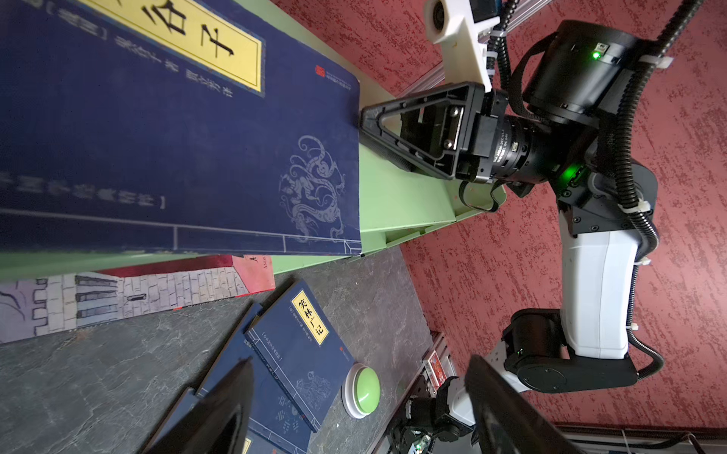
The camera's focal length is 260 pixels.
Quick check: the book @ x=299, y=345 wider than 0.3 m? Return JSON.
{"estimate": false}
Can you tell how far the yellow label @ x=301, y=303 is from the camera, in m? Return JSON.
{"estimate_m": 0.45}
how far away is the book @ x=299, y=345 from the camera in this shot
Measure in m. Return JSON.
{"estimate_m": 0.42}
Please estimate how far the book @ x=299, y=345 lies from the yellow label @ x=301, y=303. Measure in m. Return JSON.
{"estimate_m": 0.06}
